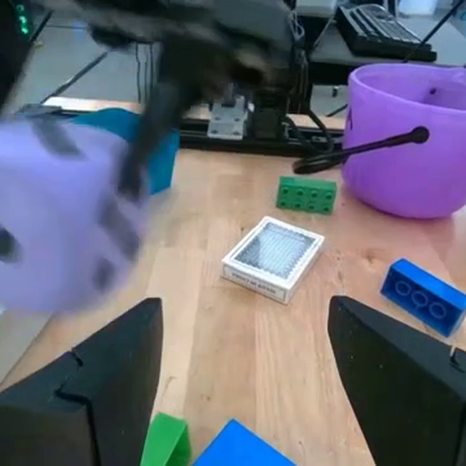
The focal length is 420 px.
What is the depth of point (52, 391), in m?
0.061
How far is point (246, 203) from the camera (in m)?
0.489
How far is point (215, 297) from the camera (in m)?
0.361
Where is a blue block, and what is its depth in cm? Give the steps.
Position in the image: (423, 295)
Endpoints: (413, 315), (436, 278)
Apparent span = sqrt((436 - 413)^2 + (315 - 278)^2) = 44 px
True span: about 3.7 cm
Distance from the camera = focal length * true span / apparent span = 420 * 3.7 / 44 = 35.3 cm
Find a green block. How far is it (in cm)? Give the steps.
Position in the image: (306, 194)
Endpoints: (279, 191), (334, 198)
Apparent span = sqrt((334 - 279)^2 + (198 - 191)^2) = 55 px
True span: about 6.1 cm
Distance from the camera = focal length * true span / apparent span = 420 * 6.1 / 55 = 46.6 cm
